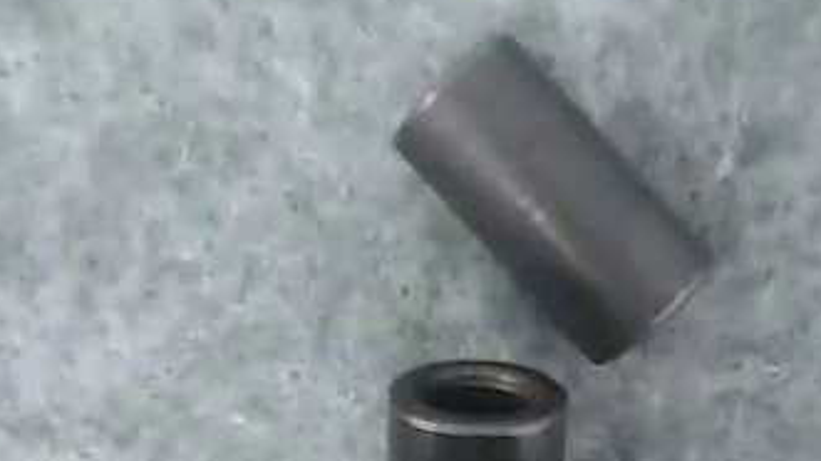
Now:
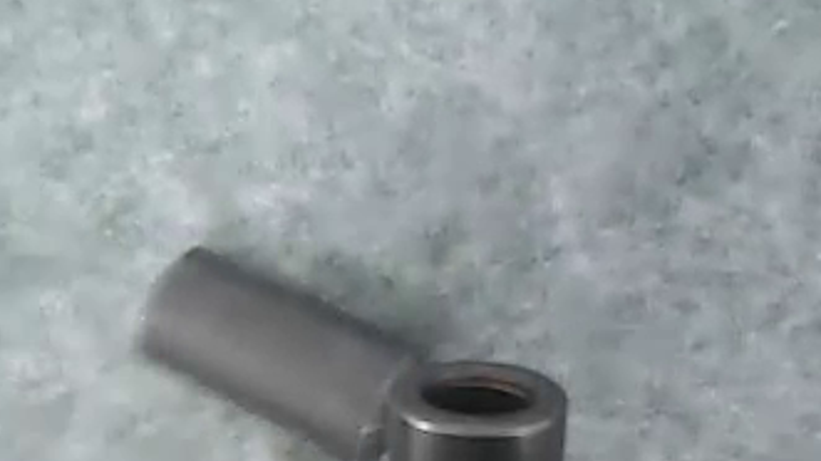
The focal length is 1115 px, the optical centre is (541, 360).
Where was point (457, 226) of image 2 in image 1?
[774, 129]
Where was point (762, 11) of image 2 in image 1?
out of view
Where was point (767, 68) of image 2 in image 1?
out of view
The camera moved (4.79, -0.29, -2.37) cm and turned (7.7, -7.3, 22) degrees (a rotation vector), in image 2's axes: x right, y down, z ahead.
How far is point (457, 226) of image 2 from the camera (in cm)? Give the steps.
Match in image 1: (774, 129)
Lens distortion: small
Without the rotation = (774, 129) rotated by (-7.7, 7.3, -22) degrees = (839, 177)
Shift in x = 839 - 457 = 382 px
Pixels from centre = 839 - 541 = 298 px
Depth = (focal length * move right - pixels from centre * move ahead) / shift = (1115 * 4.79 - 298 * (-2.37)) / 382 = (5340.85 - (-706.26)) / 382 = 6047.11 / 382 = 15.8 cm
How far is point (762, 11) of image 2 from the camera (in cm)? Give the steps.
Match in image 1: out of view, so can't triangulate
Depth by eye: about 15.4 cm
